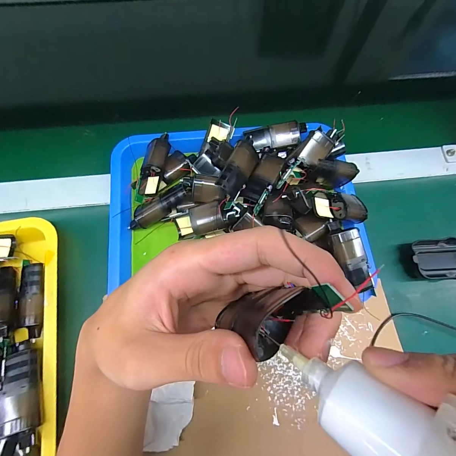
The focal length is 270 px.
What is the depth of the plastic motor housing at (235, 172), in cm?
33.0
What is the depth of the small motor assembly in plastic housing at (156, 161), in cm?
36.8
